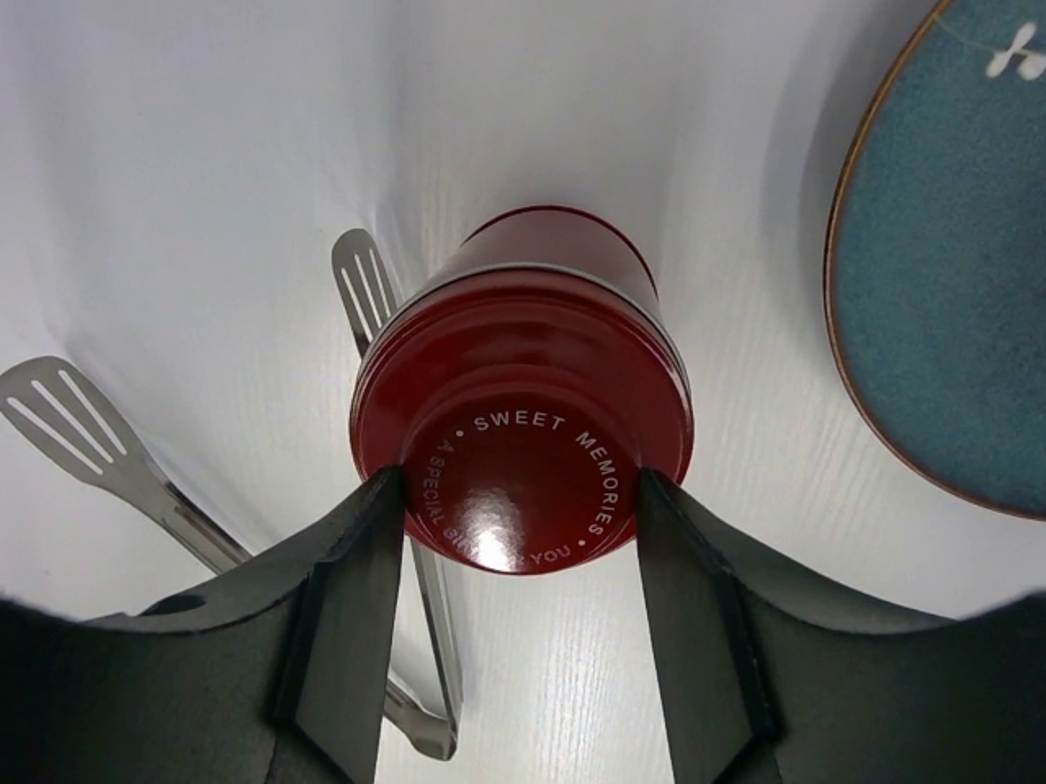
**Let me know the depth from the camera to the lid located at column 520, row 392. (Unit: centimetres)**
13 centimetres

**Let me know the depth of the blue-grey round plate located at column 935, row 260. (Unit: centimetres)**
22 centimetres

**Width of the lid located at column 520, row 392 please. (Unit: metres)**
0.07 metres

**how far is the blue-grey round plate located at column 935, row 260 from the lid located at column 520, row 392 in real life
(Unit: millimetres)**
170 millimetres

